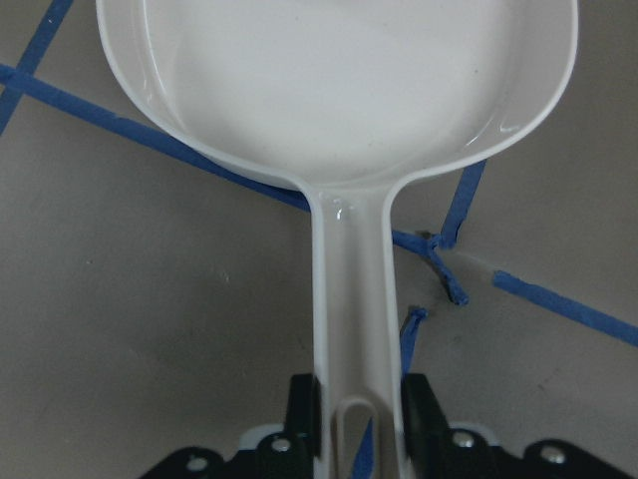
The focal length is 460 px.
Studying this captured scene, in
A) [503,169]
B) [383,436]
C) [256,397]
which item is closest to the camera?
[383,436]

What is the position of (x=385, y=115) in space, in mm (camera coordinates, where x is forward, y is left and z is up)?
(236, -32, 64)

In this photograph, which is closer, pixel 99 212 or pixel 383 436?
pixel 383 436

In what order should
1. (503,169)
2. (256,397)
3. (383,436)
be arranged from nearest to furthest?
(383,436), (256,397), (503,169)

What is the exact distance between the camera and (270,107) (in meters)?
0.237

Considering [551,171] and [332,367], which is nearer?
[332,367]

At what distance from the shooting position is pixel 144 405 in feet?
0.734

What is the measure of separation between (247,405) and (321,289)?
0.093m

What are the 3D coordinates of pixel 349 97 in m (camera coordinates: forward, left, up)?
(0.236, -0.014, 0.074)

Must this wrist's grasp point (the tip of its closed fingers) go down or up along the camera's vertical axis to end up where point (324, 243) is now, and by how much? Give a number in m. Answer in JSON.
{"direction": "up", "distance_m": 0.056}

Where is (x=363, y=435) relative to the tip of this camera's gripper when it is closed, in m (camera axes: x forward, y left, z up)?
(0.008, -0.003, -0.013)

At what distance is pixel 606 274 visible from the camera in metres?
0.248

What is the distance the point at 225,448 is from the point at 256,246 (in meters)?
0.099

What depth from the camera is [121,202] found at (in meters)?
0.236

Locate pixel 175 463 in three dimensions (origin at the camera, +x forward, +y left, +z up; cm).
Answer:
(10.4, 3.3, -5.0)

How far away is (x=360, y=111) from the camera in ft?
0.774

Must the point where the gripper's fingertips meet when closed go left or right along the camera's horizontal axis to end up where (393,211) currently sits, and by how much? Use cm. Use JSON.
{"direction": "right", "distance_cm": 2.5}

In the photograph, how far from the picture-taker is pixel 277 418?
0.744 ft

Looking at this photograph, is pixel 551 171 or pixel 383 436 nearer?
pixel 383 436

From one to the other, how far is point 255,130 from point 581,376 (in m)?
0.211

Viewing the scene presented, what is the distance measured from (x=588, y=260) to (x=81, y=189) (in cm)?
26.9

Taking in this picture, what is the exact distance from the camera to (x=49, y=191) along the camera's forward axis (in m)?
0.234

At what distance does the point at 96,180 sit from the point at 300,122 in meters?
0.109

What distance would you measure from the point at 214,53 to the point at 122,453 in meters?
0.201

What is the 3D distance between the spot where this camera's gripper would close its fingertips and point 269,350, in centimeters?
8.1

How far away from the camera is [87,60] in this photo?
0.803 feet

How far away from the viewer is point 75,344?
22.5 centimetres
